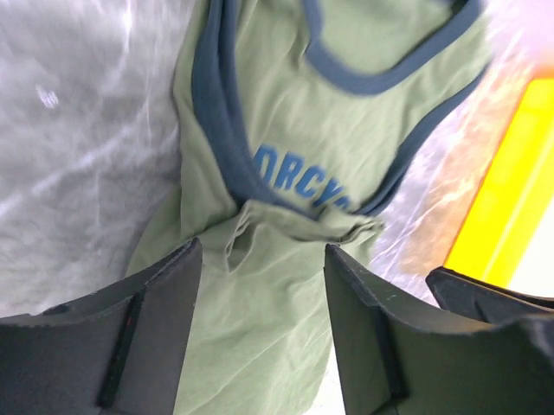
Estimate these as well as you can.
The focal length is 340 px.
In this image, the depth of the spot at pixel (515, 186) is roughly 49.3 centimetres.
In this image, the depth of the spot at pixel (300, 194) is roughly 26.4 centimetres.
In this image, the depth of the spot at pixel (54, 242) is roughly 16.4 centimetres.
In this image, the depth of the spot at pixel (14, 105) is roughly 13.6 centimetres.
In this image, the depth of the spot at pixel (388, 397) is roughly 6.8 centimetres.
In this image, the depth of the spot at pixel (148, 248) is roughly 19.7 centimetres.
